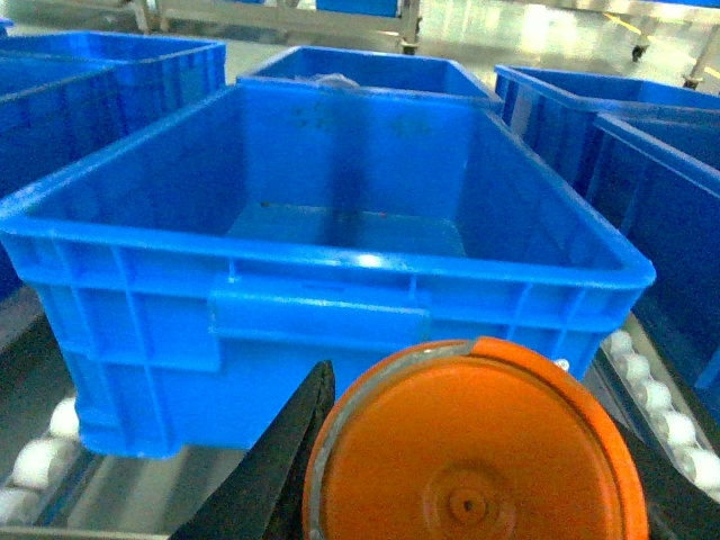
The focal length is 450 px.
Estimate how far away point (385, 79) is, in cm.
96.6
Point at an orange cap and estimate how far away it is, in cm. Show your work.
Location: (474, 450)
Opposite edges: (316, 438), (622, 438)
Size in pixels = 622 − 316 = 306 px
True size ≈ 4.2 cm
Depth = focal length × true size ÷ size in pixels = 450 × 4.2 ÷ 306 = 6.2 cm
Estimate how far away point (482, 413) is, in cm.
6.2
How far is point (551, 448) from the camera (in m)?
0.06
